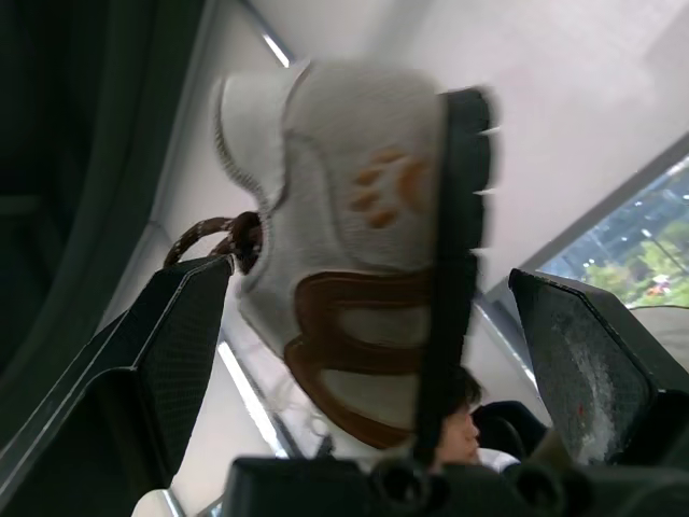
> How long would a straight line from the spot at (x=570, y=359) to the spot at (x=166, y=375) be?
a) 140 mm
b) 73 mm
b
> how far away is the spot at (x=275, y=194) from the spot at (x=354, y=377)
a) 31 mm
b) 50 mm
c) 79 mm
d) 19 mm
b
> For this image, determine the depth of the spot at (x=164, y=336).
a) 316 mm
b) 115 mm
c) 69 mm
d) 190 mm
c
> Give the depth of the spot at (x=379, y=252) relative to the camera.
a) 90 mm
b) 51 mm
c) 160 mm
a
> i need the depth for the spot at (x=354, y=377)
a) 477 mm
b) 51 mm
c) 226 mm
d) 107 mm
d
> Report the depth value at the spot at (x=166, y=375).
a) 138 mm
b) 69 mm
b
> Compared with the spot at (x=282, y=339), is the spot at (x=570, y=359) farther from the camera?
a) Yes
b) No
b
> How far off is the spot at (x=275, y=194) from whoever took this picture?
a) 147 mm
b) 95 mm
b
